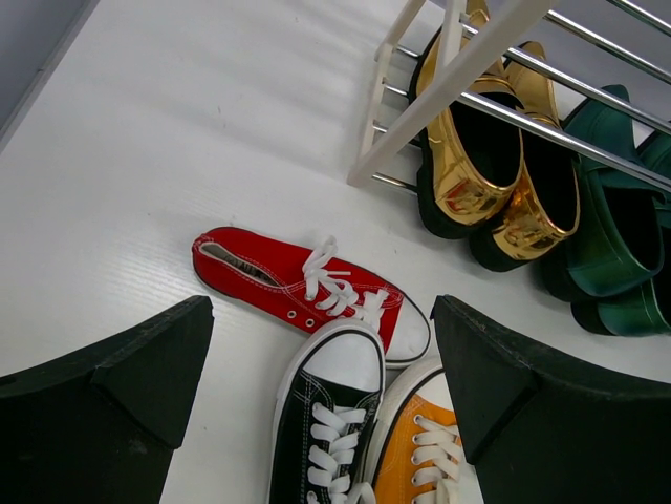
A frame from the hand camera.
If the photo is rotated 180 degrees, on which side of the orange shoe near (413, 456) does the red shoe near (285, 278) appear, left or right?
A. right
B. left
A.
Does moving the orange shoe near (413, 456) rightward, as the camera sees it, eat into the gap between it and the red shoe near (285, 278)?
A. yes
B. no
B.
